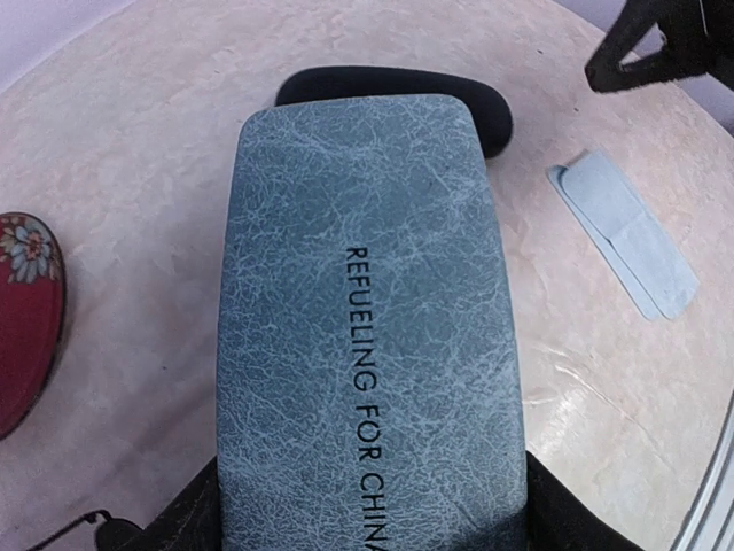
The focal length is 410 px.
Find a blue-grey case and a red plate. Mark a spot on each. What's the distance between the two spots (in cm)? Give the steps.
Blue-grey case: at (371, 412), depth ≈ 7.6 cm
Red plate: at (31, 264), depth ≈ 20.0 cm
Offset in the image plane ≈ 22.3 cm
Depth offset = 20.0 - 7.6 = 12.4 cm
Distance = sqrt(offset in the image plane^2 + depth offset^2) = sqrt(22.3^2 + 12.4^2) = 25.5 cm
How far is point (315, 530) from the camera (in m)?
0.064
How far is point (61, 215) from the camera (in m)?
0.226
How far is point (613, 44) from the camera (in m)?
0.129
